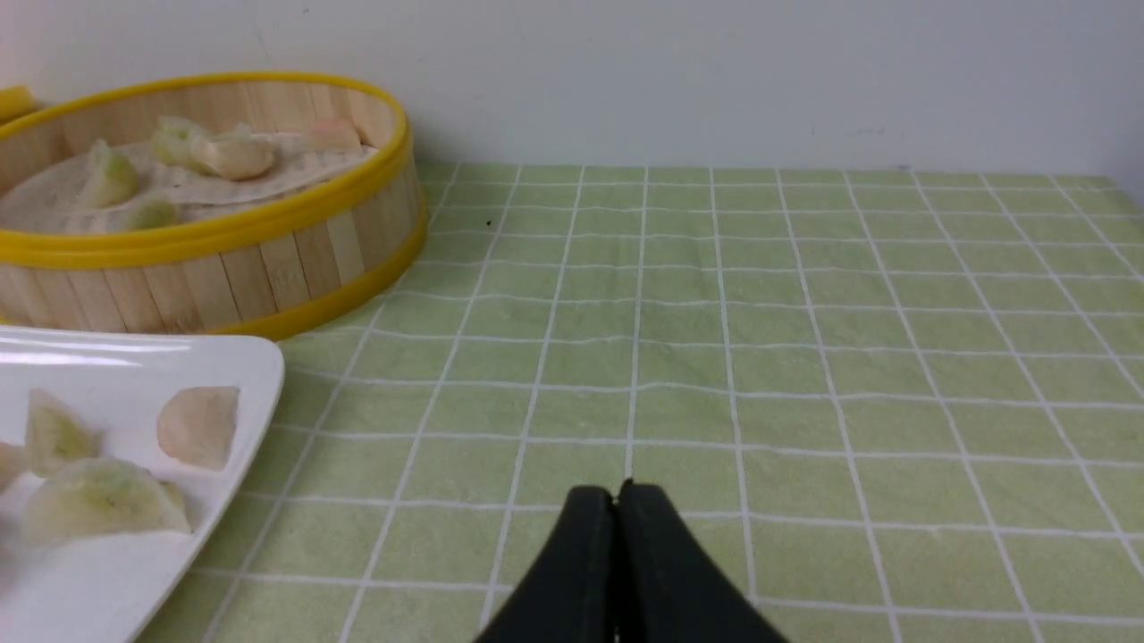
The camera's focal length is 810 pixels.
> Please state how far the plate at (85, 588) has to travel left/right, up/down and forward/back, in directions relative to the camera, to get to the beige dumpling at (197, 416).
15 millimeters right, 55 millimeters up, 55 millimeters forward
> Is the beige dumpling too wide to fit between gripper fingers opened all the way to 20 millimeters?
yes
